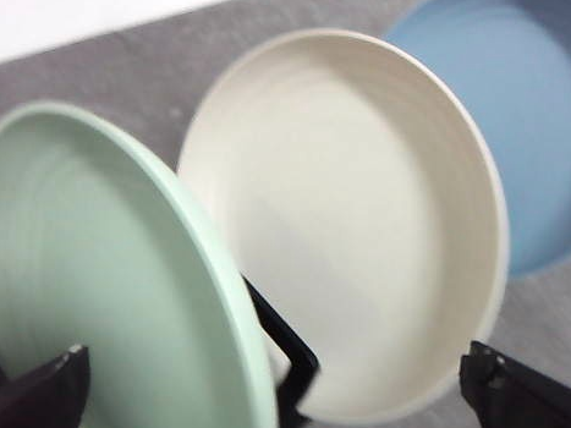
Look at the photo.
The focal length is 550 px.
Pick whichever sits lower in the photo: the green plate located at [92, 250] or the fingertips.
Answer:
the fingertips
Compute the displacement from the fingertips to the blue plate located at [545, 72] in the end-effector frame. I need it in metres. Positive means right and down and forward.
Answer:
(0.181, -0.052, 0.283)
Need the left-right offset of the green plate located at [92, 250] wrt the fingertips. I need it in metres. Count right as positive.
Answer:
-0.078
